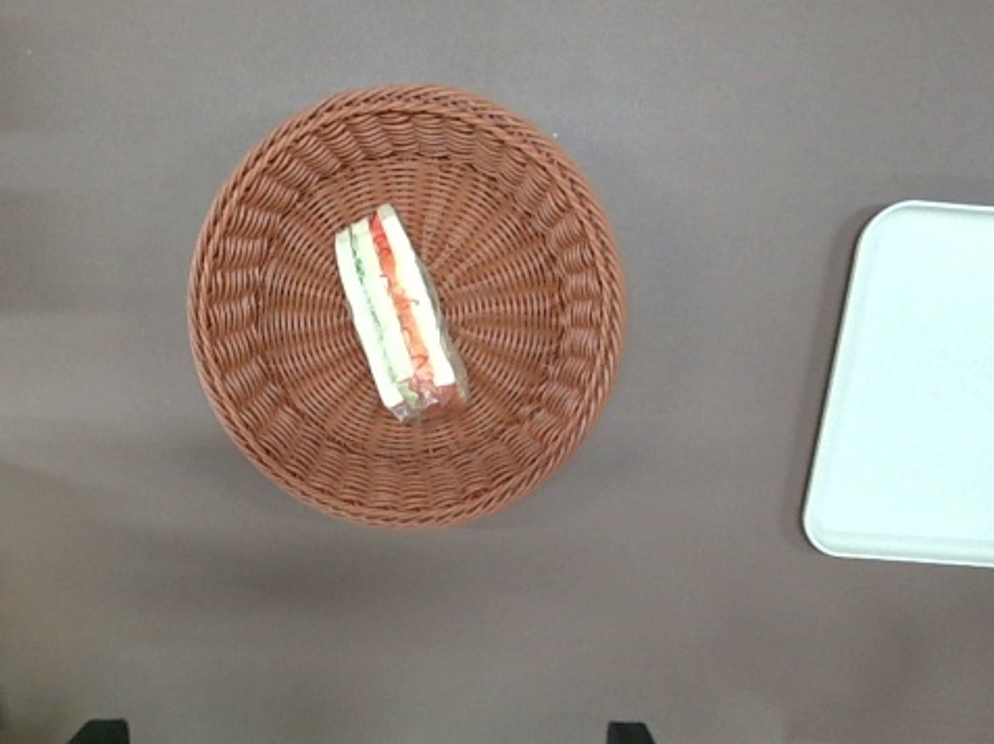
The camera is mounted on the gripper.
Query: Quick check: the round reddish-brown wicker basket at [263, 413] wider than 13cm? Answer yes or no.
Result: Yes
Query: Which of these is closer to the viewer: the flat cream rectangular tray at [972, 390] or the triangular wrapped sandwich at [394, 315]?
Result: The triangular wrapped sandwich
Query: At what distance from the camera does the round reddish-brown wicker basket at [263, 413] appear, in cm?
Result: Roughly 58.5cm
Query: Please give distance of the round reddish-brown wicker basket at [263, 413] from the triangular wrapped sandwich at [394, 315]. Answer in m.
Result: Roughly 0.141m
